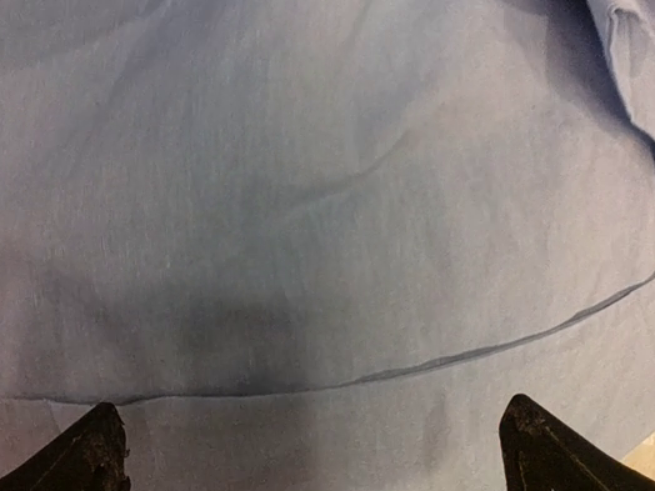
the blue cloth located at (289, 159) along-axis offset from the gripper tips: 2.9 inches
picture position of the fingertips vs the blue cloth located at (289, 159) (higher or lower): lower
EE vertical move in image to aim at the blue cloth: up
